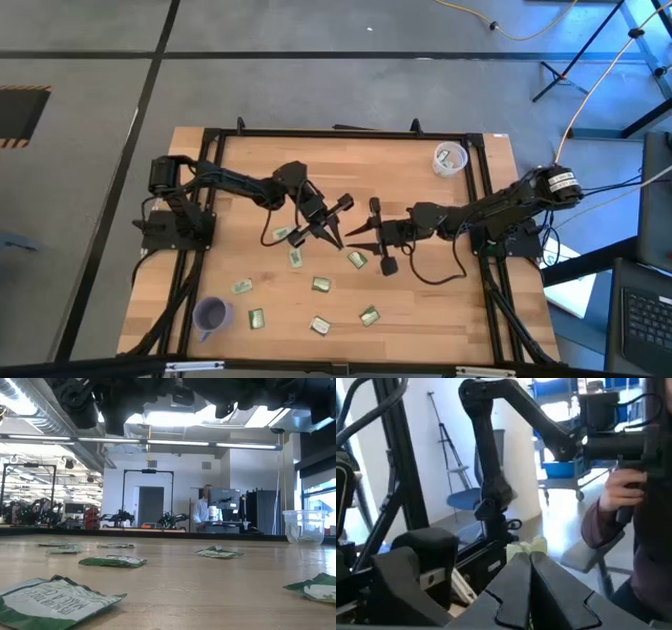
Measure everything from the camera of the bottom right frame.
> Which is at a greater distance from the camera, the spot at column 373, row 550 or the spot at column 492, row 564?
spot at column 492, row 564
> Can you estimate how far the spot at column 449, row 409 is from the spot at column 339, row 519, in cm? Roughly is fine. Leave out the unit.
365
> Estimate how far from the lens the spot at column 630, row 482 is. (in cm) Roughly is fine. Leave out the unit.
46
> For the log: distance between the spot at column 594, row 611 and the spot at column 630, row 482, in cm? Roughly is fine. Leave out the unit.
43
